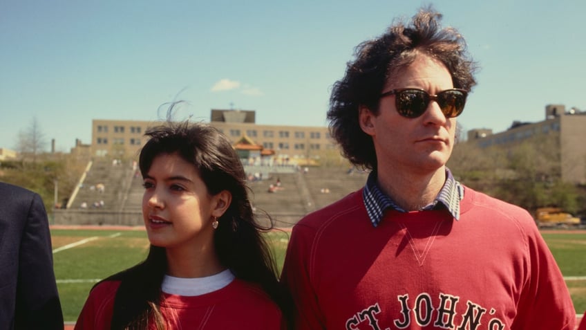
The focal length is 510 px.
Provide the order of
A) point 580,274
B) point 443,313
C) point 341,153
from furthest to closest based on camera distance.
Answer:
1. point 580,274
2. point 341,153
3. point 443,313

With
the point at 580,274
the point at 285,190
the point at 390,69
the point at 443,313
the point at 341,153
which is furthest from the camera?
the point at 285,190

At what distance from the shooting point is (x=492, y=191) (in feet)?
164

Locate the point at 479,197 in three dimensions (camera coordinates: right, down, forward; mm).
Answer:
(961, 168, 2652)

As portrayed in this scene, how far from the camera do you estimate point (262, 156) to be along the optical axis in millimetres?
73875

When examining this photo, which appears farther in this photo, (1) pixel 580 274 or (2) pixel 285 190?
(2) pixel 285 190

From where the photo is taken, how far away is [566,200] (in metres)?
45.2

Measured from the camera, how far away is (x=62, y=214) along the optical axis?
34.5 metres

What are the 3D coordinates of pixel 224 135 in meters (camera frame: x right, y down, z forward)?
(-0.41, -0.18, 3.08)

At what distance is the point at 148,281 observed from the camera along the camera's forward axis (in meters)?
2.75

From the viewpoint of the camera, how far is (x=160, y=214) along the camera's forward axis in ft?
8.82

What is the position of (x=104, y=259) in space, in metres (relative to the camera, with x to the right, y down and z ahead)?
(-5.65, 2.81, 15.38)

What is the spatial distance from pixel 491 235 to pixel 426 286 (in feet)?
1.38

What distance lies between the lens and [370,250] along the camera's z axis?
8.07 feet

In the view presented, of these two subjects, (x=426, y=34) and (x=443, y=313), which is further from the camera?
(x=426, y=34)

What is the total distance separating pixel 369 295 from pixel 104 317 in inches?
51.9

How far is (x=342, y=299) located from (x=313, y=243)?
1.12 feet

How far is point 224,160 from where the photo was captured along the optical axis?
115 inches

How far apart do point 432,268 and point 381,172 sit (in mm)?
604

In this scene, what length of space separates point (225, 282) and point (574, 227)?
40128 mm

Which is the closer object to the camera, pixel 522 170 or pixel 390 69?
pixel 390 69

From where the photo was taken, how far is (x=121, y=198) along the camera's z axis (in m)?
44.6

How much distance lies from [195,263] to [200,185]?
1.44ft
